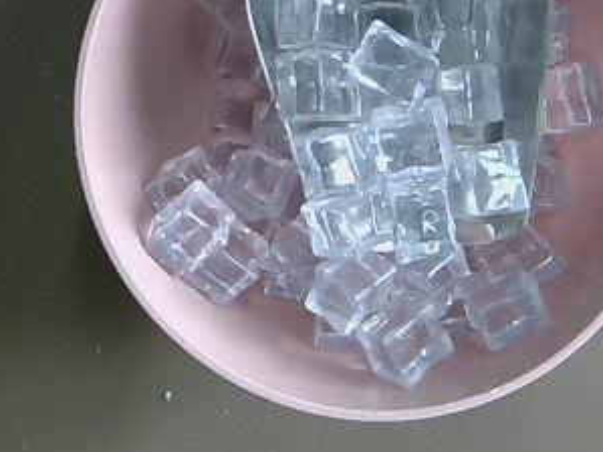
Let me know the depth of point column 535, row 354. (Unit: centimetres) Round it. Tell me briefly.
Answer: Point column 535, row 354 appears at a camera distance of 32 cm.
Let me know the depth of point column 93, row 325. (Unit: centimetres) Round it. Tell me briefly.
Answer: Point column 93, row 325 appears at a camera distance of 40 cm.
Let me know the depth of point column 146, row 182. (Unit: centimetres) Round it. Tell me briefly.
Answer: Point column 146, row 182 appears at a camera distance of 34 cm.
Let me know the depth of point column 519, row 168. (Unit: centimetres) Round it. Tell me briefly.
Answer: Point column 519, row 168 appears at a camera distance of 31 cm.
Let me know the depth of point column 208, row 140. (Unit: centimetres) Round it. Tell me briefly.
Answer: Point column 208, row 140 appears at a camera distance of 37 cm.
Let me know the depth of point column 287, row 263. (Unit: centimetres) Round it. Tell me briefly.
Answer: Point column 287, row 263 appears at a camera distance of 34 cm.
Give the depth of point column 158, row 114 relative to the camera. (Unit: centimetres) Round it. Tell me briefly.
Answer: Measured from the camera, point column 158, row 114 is 35 cm away.
